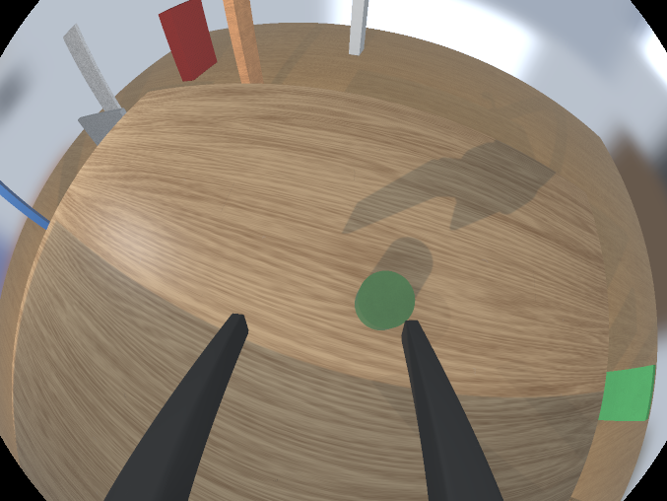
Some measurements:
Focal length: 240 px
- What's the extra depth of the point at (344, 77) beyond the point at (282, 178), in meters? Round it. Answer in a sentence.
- The distance from the camera to the point at (344, 77) exceeds that to the point at (282, 178) by 1.69 metres.
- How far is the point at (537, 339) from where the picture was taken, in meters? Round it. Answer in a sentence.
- The range from the camera to the point at (537, 339) is 0.16 metres.
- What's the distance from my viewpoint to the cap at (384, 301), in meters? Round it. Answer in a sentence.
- From where the picture was taken, the cap at (384, 301) is about 0.16 metres away.
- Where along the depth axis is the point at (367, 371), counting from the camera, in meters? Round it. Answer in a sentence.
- Looking through the camera, the point at (367, 371) is about 0.16 metres away.
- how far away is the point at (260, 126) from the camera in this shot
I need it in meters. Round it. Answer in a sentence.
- From where the picture was taken, the point at (260, 126) is about 0.25 metres away.
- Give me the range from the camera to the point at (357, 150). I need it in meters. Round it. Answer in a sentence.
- Looking through the camera, the point at (357, 150) is about 0.24 metres away.
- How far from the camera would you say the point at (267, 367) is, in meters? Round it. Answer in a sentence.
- The point at (267, 367) is at a depth of 0.16 metres.
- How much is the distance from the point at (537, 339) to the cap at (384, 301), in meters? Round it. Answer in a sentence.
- The distance from the point at (537, 339) to the cap at (384, 301) is 0.17 metres.
